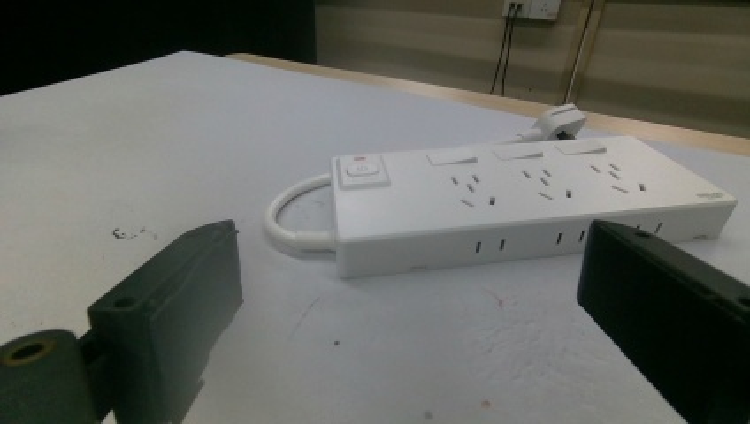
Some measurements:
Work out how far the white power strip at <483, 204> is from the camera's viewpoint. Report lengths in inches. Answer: 7.9 inches
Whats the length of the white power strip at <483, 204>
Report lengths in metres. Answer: 0.211 metres
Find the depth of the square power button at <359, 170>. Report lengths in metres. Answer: 0.228 metres
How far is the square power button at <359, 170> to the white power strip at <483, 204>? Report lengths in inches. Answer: 2.9 inches
